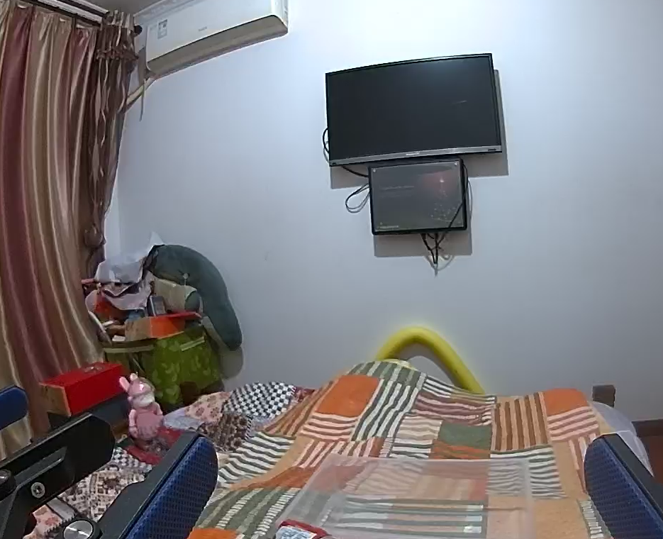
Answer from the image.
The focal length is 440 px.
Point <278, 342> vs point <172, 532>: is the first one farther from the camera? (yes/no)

yes

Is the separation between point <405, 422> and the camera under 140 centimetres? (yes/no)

yes

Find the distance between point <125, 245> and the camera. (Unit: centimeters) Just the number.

235

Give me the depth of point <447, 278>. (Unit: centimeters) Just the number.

178

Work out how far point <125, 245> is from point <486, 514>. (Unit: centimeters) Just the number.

239

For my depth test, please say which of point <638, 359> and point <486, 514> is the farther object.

point <638, 359>

